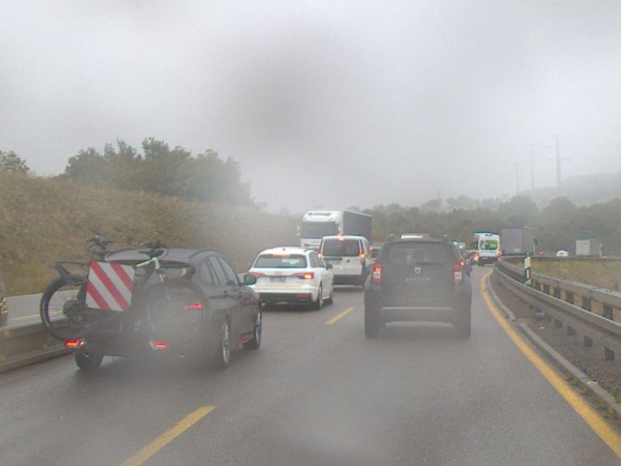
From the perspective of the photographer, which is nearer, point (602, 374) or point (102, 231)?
point (602, 374)

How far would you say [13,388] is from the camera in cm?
1412

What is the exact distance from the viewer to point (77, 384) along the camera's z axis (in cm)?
1268

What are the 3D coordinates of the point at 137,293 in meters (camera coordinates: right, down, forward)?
(-1.87, 0.63, 12.84)

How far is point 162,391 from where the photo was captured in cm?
1278

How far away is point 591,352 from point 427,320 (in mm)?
4255

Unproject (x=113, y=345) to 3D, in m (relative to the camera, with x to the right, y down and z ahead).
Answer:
(-2.11, 1.16, 12.74)

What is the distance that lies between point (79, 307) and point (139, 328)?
66 centimetres

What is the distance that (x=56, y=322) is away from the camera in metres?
15.7

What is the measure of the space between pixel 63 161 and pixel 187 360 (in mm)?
2469

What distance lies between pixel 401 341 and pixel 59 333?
7.17 meters

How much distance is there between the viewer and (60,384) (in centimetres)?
1269

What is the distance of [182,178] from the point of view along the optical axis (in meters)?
12.9

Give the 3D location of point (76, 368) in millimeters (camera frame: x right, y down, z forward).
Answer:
(-2488, 1380, 12700)

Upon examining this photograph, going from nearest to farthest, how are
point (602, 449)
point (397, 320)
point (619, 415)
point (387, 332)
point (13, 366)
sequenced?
1. point (602, 449)
2. point (619, 415)
3. point (13, 366)
4. point (397, 320)
5. point (387, 332)

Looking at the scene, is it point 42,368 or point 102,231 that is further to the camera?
point 102,231

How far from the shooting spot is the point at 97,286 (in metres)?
12.8

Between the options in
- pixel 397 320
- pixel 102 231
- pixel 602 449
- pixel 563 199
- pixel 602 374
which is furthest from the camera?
pixel 102 231

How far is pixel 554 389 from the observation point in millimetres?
12186

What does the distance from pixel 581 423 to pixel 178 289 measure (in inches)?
199

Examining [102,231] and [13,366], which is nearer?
[13,366]

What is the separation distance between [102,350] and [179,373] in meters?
0.85

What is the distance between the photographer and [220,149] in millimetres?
13036
